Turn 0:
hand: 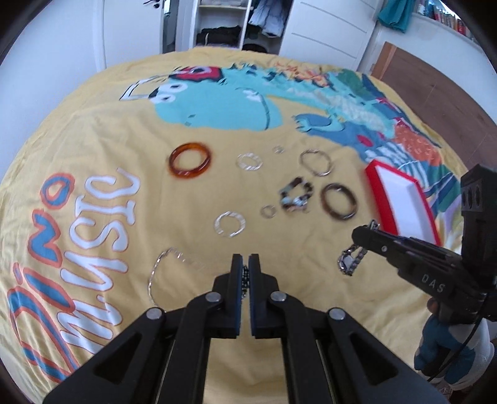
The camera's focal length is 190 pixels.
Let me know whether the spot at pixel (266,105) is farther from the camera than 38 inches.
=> No
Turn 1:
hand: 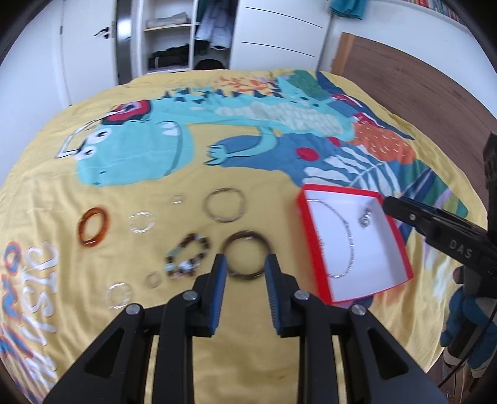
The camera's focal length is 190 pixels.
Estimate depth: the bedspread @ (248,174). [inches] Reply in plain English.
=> About 14.5 inches.
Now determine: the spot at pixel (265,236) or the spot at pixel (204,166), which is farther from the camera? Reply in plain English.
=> That's the spot at pixel (204,166).
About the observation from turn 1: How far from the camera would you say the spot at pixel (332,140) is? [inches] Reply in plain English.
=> I'd say 19.5 inches.
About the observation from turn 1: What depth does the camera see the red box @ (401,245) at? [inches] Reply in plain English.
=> It's roughly 10.9 inches from the lens.
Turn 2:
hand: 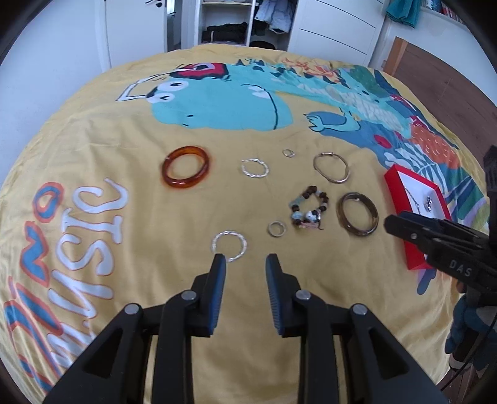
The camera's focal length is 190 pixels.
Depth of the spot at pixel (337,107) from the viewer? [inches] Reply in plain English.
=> Estimated at 17.4 inches.
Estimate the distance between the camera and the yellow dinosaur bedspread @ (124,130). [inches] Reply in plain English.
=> Its depth is about 11.6 inches.
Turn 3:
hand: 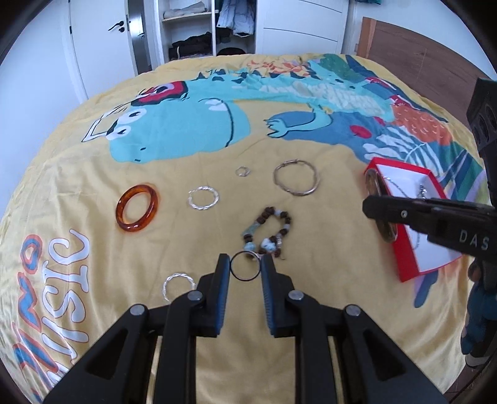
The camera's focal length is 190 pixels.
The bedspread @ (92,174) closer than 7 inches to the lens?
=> No
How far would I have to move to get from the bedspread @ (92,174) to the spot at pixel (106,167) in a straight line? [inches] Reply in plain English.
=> My estimate is 1.4 inches.
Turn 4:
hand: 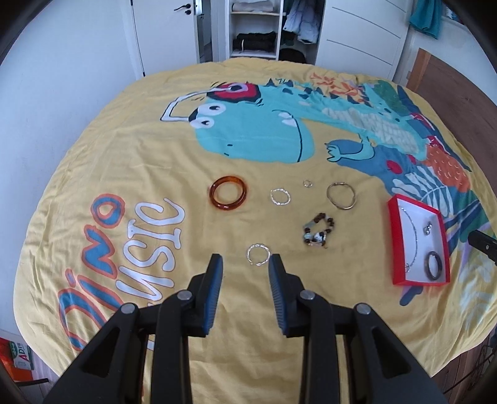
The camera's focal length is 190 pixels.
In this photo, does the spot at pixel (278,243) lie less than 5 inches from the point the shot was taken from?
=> No
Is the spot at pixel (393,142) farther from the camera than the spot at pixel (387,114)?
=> No
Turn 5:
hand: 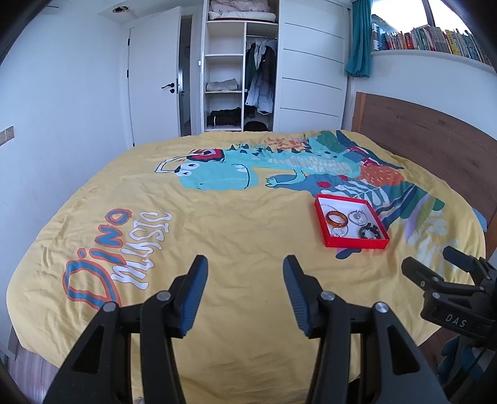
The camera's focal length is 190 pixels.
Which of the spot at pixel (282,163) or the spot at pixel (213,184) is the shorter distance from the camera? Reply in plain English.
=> the spot at pixel (213,184)
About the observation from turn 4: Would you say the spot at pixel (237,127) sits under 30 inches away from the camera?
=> Yes
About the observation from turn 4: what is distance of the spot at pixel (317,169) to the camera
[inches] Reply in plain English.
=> 16.2 inches or so.
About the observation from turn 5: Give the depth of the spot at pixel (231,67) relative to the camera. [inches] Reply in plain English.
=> Roughly 66.4 inches.
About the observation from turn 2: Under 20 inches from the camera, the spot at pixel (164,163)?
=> Yes
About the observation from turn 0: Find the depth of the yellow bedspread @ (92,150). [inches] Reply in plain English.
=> Approximately 10.8 inches.
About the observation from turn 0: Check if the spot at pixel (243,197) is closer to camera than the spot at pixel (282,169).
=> Yes
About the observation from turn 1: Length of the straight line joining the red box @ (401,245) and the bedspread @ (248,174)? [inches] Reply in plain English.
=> roughly 13.4 inches
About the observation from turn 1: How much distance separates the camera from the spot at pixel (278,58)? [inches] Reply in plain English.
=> About 43.8 inches.
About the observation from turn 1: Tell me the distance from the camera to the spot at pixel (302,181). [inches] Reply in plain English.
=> Somewhere near 14.9 inches.
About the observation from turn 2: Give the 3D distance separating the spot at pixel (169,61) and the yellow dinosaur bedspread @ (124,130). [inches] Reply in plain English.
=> I get 23.2 inches.
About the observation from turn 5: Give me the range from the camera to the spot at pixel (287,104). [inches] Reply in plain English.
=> Estimated at 60.7 inches.
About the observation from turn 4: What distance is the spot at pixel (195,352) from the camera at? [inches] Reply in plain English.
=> That's 8.7 inches.
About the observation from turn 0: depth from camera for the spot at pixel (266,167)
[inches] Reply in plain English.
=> It's about 12.9 inches away.
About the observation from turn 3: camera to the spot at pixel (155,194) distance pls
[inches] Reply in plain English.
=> 10.0 inches.
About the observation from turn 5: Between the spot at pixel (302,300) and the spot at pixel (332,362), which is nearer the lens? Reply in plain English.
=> That would be the spot at pixel (332,362).
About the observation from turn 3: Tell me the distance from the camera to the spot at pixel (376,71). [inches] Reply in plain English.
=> Roughly 22.7 inches from the viewpoint.
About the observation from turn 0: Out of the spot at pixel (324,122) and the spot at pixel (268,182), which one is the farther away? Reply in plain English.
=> The spot at pixel (324,122) lies farther out.
